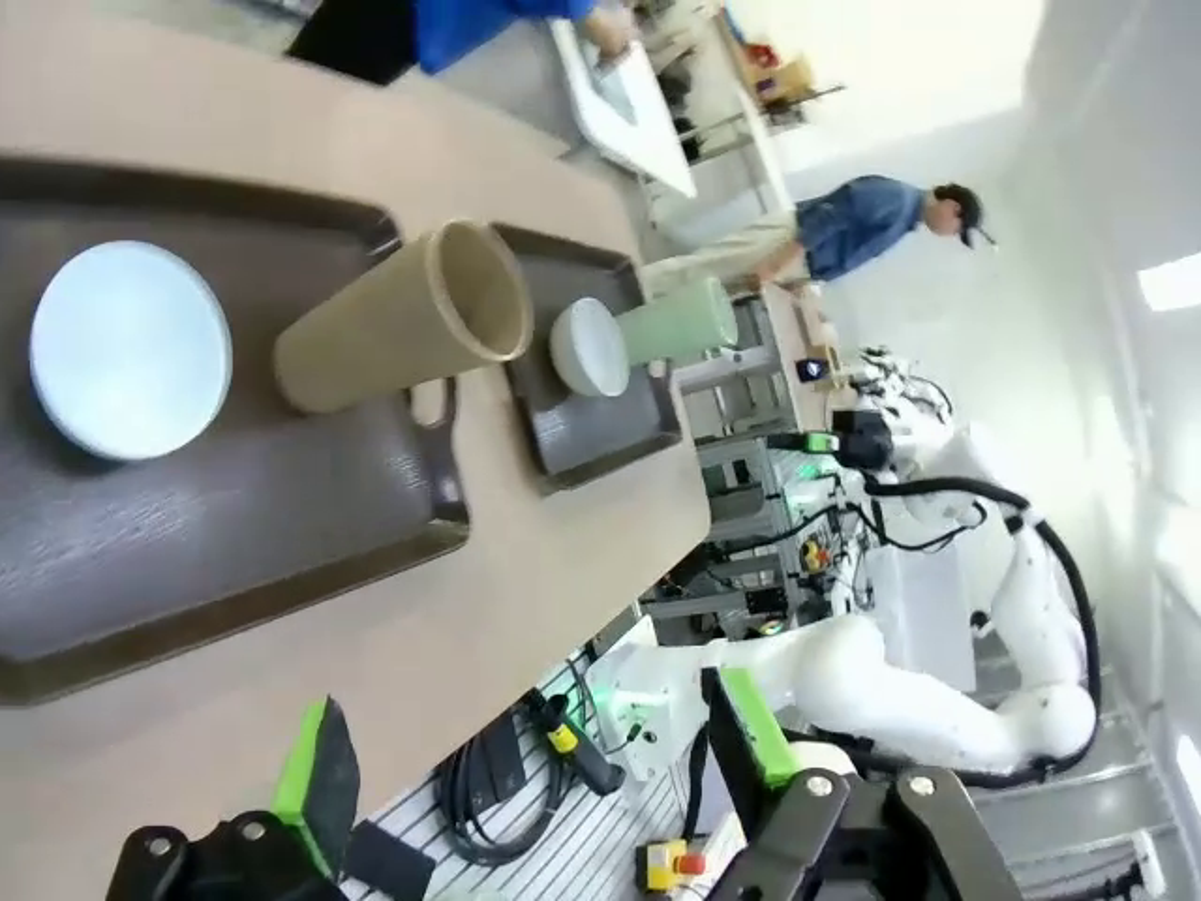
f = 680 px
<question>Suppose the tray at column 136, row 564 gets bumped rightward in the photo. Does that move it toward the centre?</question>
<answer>Yes.</answer>
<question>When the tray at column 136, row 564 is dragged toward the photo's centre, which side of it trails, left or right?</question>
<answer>Left.</answer>
